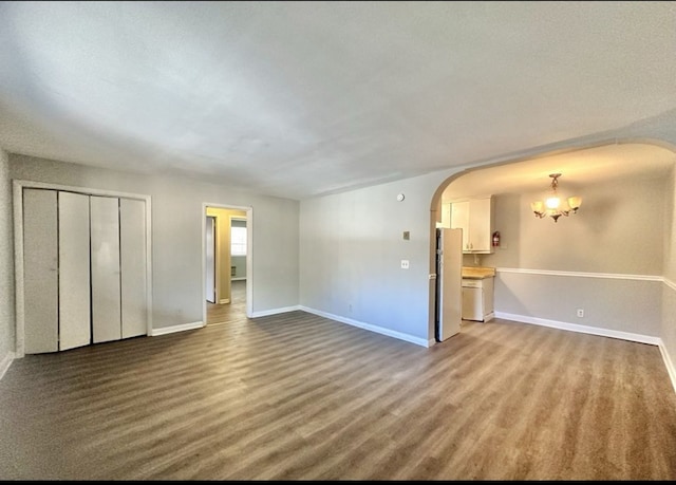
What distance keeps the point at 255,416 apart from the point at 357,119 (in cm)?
258

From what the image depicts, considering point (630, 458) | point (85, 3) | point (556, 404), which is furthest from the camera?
point (556, 404)

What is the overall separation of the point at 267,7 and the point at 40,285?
4.43 meters

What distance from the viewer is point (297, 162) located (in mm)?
3377

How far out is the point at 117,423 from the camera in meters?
2.13

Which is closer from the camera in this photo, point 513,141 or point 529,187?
point 513,141

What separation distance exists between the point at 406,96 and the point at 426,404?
2.54 meters

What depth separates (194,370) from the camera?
3.06 m

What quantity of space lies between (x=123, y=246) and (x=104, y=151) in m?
1.51

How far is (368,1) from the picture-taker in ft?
3.74

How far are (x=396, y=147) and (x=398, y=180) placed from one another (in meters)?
1.43

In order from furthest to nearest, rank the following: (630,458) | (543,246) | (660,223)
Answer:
1. (543,246)
2. (660,223)
3. (630,458)

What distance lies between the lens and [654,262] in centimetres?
409

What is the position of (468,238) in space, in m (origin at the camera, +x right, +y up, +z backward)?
(2.75, 0.09, -5.71)

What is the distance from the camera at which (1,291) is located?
2.95 meters

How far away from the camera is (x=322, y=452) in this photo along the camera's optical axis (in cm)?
184

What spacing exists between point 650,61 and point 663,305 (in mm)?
4103

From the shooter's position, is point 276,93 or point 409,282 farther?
point 409,282

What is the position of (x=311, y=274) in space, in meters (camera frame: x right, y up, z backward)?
(-0.59, -0.69, -5.90)

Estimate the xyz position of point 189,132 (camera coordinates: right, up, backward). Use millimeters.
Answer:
(-1385, 1025, -2531)

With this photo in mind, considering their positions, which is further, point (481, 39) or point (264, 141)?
point (264, 141)

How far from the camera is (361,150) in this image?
2943mm

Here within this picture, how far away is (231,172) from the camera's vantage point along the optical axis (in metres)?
3.97
